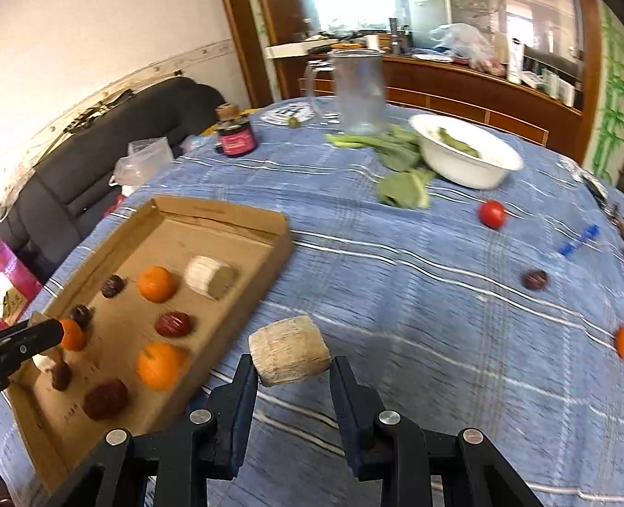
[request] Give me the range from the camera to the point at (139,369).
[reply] roughly 163 millimeters
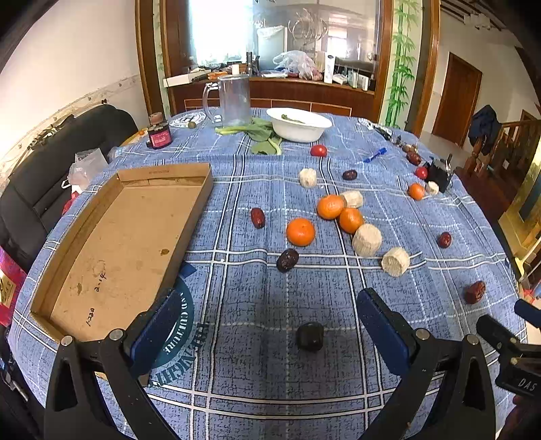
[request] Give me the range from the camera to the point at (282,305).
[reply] roughly 192 millimeters
